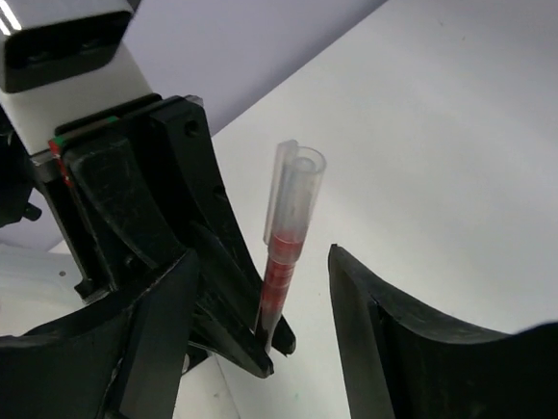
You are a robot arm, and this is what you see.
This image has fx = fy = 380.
Can you tell me which is farther away, the surface at (105, 66) or the surface at (147, 390)? Between the surface at (105, 66) and the surface at (147, 390), the more distant from the lens is the surface at (105, 66).
Can you tell me which is farther away, the surface at (257, 8) or the surface at (63, 158)? Between the surface at (257, 8) and the surface at (63, 158), the more distant from the lens is the surface at (257, 8).
Can you tell me which is farther away, the surface at (175, 360) or the surface at (255, 126)? Between the surface at (175, 360) and the surface at (255, 126), the more distant from the lens is the surface at (255, 126).
So how far away from us is the surface at (175, 361) in this picture in cm? The surface at (175, 361) sits 11.5 cm from the camera.
Estimate the distance that separates the surface at (105, 66) and the surface at (255, 126). In cm, please. In the real scene, the surface at (105, 66) and the surface at (255, 126) are separated by 53.4 cm, point to point.
